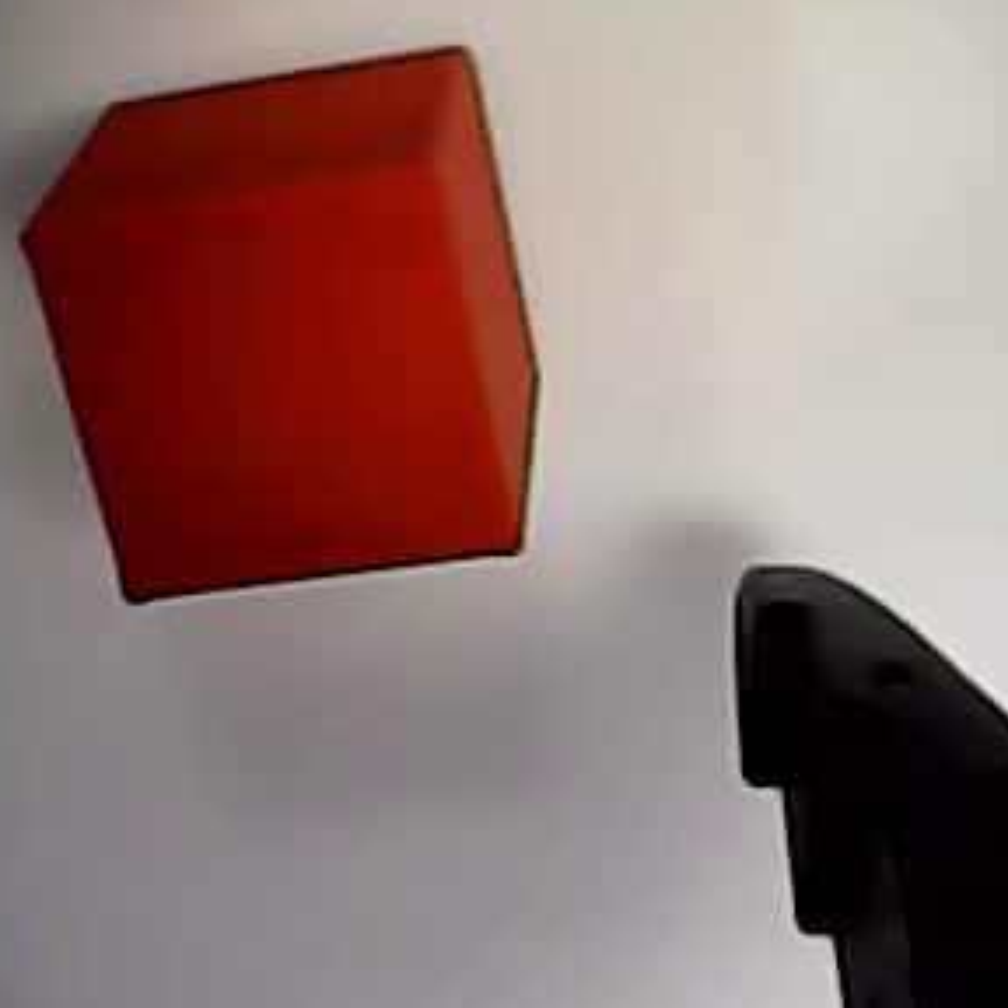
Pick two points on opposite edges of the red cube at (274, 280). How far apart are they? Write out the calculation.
True size ≈ 2.5 cm
Edges: (242, 86), (324, 573)
Size in the image = √((324 - 242)² + (573 - 86)²) = 494 px
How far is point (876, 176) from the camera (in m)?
0.10
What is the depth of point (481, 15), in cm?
10.0
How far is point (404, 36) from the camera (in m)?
0.10
